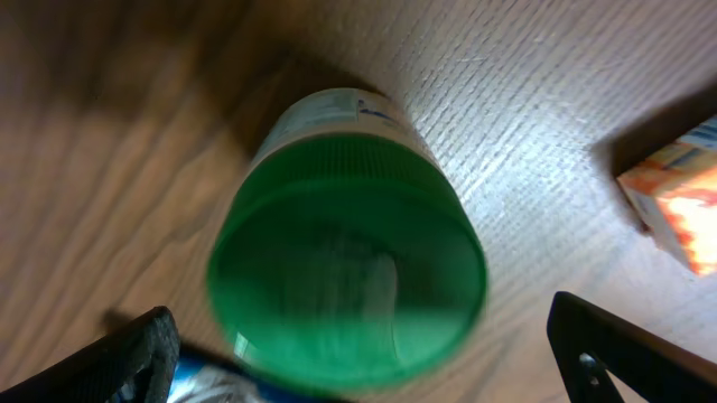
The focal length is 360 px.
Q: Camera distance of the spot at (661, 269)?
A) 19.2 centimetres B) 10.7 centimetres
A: A
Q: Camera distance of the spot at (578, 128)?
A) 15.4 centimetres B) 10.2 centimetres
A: A
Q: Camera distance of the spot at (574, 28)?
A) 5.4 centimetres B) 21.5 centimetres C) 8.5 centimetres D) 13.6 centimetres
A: D
